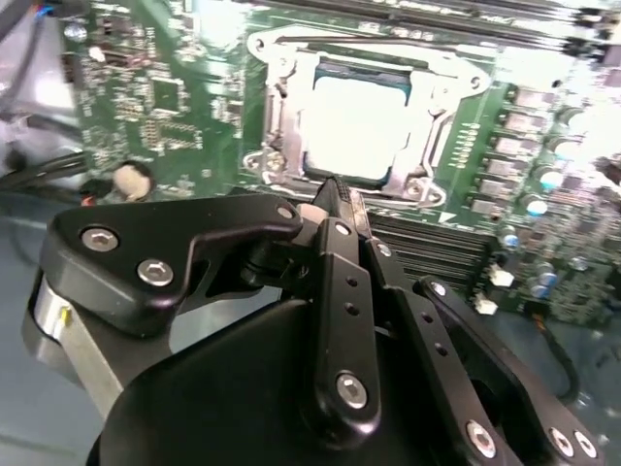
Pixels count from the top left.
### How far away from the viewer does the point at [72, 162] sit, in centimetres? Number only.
22.8

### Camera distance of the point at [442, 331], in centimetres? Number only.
9.4

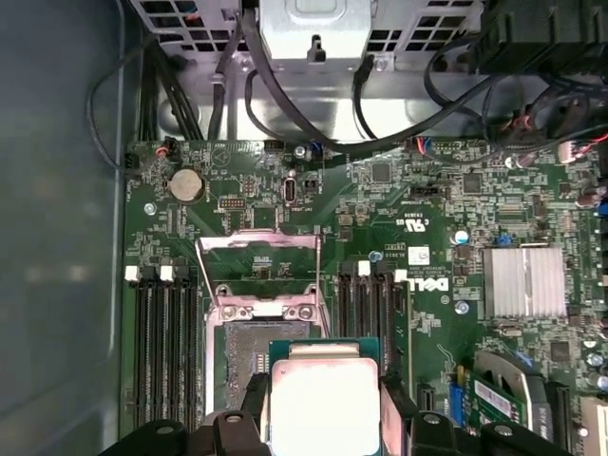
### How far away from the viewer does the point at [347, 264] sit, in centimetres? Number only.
22.8

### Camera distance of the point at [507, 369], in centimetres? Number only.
17.9

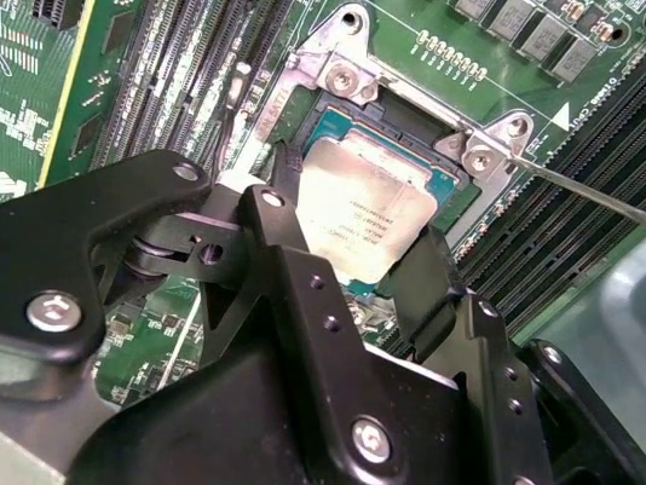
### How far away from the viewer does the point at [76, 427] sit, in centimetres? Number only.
6.2

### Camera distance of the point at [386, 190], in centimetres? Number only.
14.5

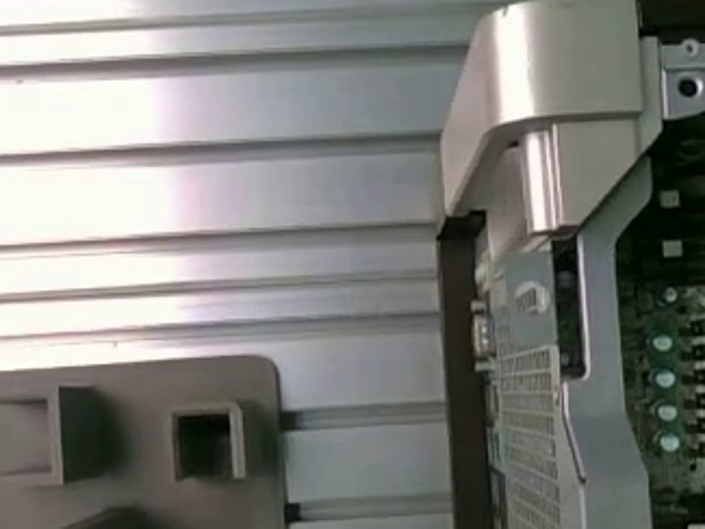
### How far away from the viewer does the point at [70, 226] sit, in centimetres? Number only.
38.3

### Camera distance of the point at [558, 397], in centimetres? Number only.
22.0

